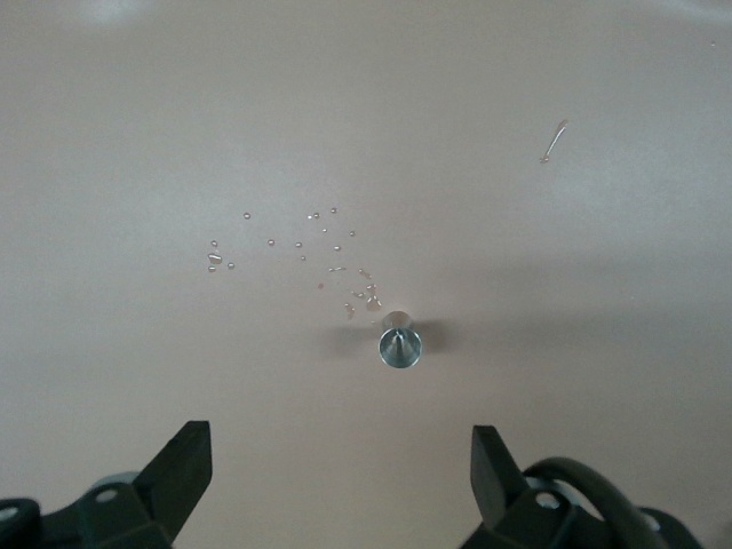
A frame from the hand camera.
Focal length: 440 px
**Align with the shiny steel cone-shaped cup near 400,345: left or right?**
right

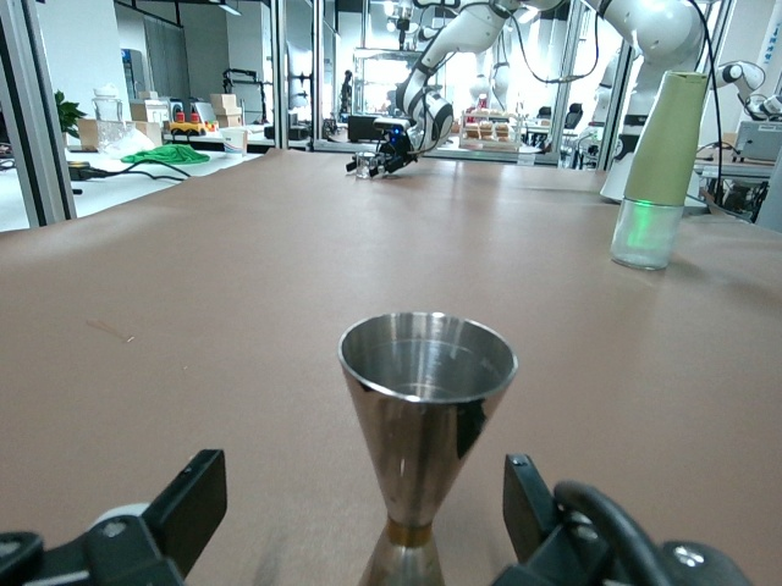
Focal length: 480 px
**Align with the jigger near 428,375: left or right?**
right

